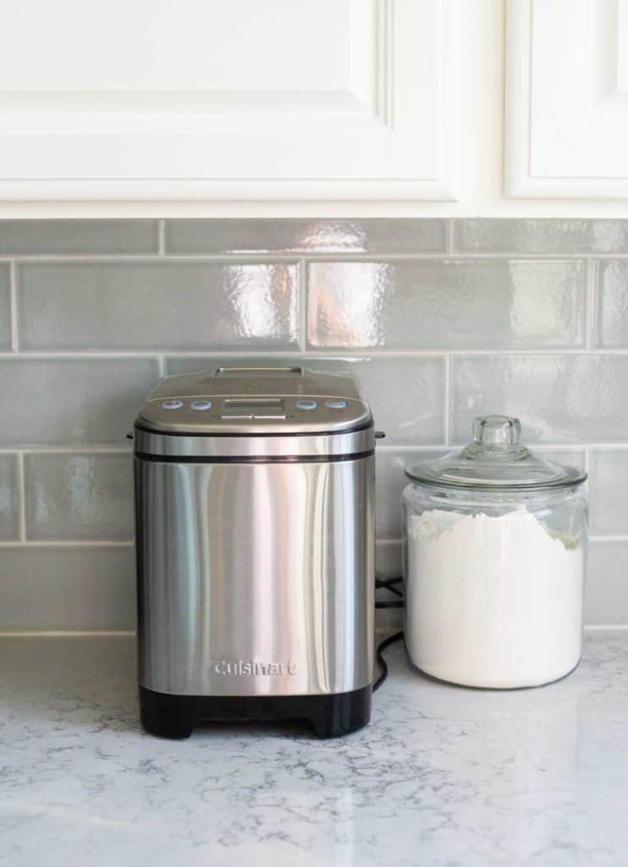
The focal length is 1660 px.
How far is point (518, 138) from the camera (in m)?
1.448
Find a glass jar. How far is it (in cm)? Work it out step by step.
Position in the image: (493, 564)
Endpoints: (493, 416), (493, 686)
Size in the image = 686 - 416 = 270 px
True size ≈ 26.3 cm
Depth = focal length × true size / size in the image = 1660 × 26.3 / 270 = 161.7 cm
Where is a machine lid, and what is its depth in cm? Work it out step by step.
Position in the image: (256, 403)
Endpoints: (141, 408), (365, 401)
Size in the image = √((365 - 141)² + (408 - 401)²) = 224 px
True size ≈ 20.4 cm
Depth = focal length × true size / size in the image = 1660 × 20.4 / 224 = 151.2 cm
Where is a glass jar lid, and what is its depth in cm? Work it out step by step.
Position in the image: (495, 462)
Endpoints: (405, 471), (586, 474)
Size in the image = √((586 - 405)² + (474 - 471)²) = 181 px
True size ≈ 17.6 cm
Depth = focal length × true size / size in the image = 1660 × 17.6 / 181 = 161.4 cm
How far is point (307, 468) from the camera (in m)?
1.464
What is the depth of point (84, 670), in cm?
170.2
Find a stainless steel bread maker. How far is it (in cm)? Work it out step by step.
Position in the image: (254, 549)
Endpoints: (251, 719), (256, 367)
Size in the image = √((256 - 251)² + (719 - 367)²) = 352 px
True size ≈ 31.4 cm
Depth = focal length × true size / size in the image = 1660 × 31.4 / 352 = 148.1 cm
